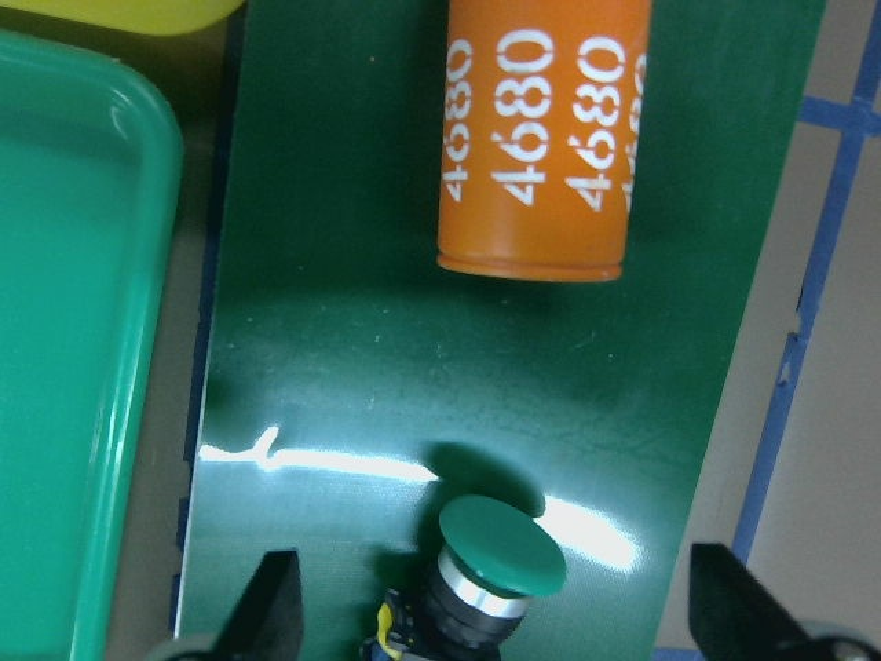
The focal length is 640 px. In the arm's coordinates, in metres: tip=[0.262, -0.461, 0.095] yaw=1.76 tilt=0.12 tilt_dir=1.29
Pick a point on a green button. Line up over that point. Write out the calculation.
Green button: pixel (490, 536)
Going straight down, the gripper lands at: (481, 535)
Error right in the image ~ 0.003 m
Error up in the image ~ -0.002 m
Image right, in the arm's axes = (cos(yaw), sin(yaw)) = (cos(1.76), sin(1.76)) = (-0.188, 0.982)
Image up, in the arm's axes = (-sin(yaw), cos(yaw)) = (-0.982, -0.188)
Move = error right * image right + error up * image up = 0.003 * (-0.188, 0.982) + (-0.002) * (-0.982, -0.188) = (0.001, 0.003) m
Target = tip + move = (0.262, -0.461) + (0.001, 0.003) = (0.263, -0.458) m
Distance to move = sqrt(0.001**2 + 0.003**2) = 0.003 m
Lined up before moving (within 0.02 m)? 0.003 < 0.02, so yes
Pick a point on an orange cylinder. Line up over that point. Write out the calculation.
Orange cylinder: pixel (543, 99)
Going straight down, the gripper lands at: (481, 535)
Error right in the image ~ 0.010 m
Error up in the image ~ 0.109 m
Image right, in the arm's axes = (cos(yaw), sin(yaw)) = (cos(1.76), sin(1.76)) = (-0.188, 0.982)
Image up, in the arm's axes = (-sin(yaw), cos(yaw)) = (-0.982, -0.188)
Move = error right * image right + error up * image up = 0.010 * (-0.188, 0.982) + 0.109 * (-0.982, -0.188) = (-0.109, -0.011) m
Target = tip + move = (0.262, -0.461) + (-0.109, -0.011) = (0.153, -0.472) m
Distance to move = sqrt((-0.109)**2 + (-0.011)**2) = 0.110 m
Lined up before moving (within 0.02 m)? 0.110 >= 0.02, so no
